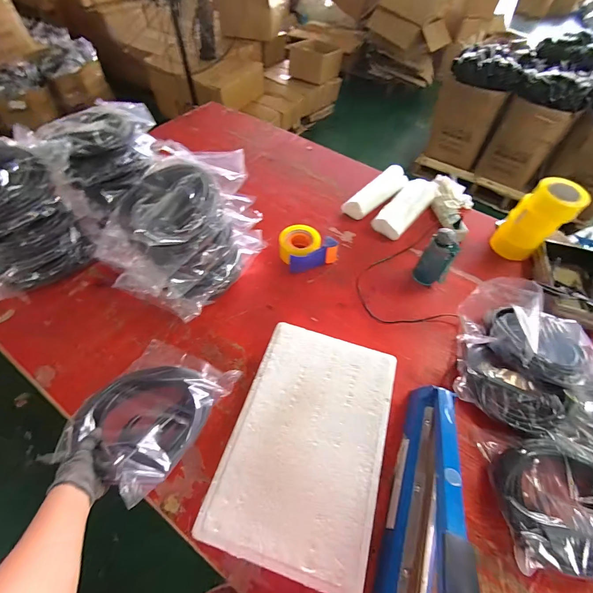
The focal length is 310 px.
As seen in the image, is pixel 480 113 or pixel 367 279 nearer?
pixel 367 279

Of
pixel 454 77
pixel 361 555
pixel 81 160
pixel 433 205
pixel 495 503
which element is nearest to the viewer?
pixel 361 555

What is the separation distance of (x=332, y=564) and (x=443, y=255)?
2.247 feet

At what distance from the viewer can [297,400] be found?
63.0 centimetres

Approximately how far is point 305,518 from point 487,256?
88.2cm

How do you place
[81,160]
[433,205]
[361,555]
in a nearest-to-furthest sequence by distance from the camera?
[361,555] → [81,160] → [433,205]

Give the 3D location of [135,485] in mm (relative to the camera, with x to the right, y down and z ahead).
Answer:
(-240, 282, 465)

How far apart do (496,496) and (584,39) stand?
2.63m

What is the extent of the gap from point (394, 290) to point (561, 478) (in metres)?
0.51

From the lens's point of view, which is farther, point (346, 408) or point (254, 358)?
point (254, 358)

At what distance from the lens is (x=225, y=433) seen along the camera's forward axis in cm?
64.0

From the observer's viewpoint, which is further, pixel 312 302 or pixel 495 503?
pixel 312 302

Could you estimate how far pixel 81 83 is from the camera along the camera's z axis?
6.095 feet

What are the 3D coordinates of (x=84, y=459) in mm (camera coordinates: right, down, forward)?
(-320, 245, 469)

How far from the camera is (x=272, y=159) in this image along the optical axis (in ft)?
3.87

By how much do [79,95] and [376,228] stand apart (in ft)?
6.70

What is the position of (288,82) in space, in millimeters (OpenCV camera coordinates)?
(-57, -1592, 2318)

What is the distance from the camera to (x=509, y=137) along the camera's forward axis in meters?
1.81

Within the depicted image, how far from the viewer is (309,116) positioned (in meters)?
2.36

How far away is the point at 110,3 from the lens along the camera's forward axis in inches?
77.79

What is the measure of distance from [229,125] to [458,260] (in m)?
1.01

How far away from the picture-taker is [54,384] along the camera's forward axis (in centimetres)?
66.7

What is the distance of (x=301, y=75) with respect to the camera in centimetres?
225.7
